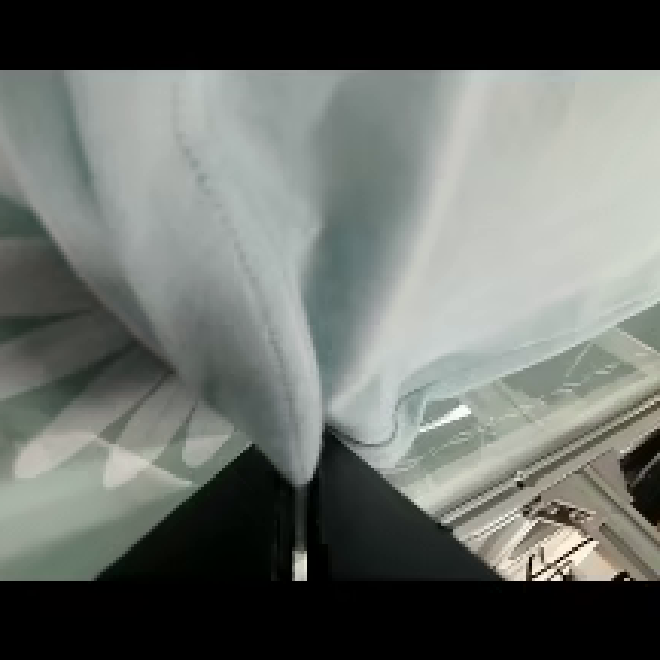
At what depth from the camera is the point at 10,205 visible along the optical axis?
91mm

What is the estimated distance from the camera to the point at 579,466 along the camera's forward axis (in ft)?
1.33

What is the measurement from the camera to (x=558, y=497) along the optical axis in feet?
1.33

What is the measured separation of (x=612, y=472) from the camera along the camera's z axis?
1.378 ft
